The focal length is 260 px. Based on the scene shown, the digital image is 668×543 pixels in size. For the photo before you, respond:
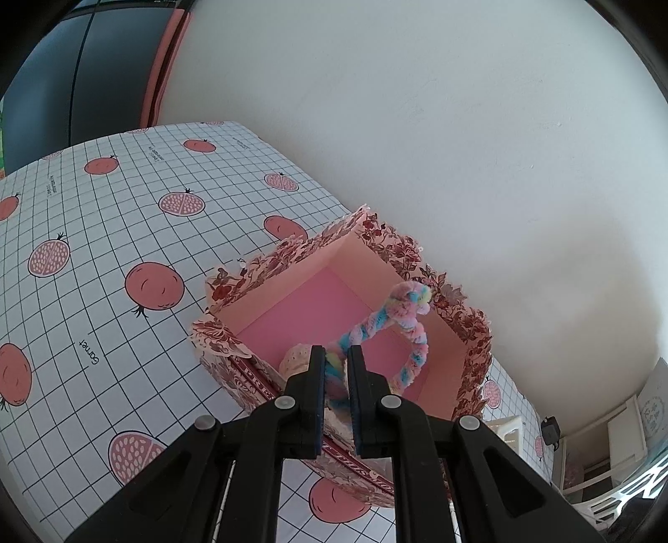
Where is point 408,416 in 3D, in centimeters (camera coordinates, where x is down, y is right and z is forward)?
(4.0, 2.3, 6.9)

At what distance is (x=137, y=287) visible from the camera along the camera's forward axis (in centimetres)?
21.1

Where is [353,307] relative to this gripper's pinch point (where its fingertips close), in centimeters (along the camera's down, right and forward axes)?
(-0.7, 2.8, 21.3)

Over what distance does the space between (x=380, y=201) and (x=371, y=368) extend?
1.219 feet

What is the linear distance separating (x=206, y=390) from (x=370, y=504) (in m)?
0.194

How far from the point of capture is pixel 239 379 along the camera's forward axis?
0.163m

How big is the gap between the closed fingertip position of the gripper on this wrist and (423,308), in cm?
5.4

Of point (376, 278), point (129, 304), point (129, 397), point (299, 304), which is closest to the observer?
point (129, 397)

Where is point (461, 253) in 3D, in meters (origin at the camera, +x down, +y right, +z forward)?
(-0.069, 0.265, 0.481)

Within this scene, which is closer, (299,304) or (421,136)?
(299,304)

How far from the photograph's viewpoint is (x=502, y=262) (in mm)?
438

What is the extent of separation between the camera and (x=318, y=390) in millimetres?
86

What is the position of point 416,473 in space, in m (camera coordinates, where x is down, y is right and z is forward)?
(0.045, 0.020, 0.047)

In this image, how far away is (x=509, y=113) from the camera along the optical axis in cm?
31.0

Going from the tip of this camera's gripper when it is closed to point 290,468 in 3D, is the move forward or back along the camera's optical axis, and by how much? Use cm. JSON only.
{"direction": "forward", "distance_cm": 5.5}

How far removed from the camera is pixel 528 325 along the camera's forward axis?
445 mm

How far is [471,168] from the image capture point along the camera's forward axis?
0.402m

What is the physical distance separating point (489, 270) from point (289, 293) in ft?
1.343

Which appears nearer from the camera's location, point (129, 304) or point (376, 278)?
point (129, 304)

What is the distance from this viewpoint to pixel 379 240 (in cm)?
31.0

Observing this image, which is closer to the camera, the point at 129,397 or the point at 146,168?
the point at 129,397

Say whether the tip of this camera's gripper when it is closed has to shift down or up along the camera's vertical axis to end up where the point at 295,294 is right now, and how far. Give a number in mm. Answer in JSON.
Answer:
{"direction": "up", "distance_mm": 25}

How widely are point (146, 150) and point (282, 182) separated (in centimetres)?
28.6

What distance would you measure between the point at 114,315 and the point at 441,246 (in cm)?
55.3

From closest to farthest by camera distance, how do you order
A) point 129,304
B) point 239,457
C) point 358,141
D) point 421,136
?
1. point 239,457
2. point 129,304
3. point 421,136
4. point 358,141

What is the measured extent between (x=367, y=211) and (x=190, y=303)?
0.741ft

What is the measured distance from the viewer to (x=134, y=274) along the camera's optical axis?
216 mm
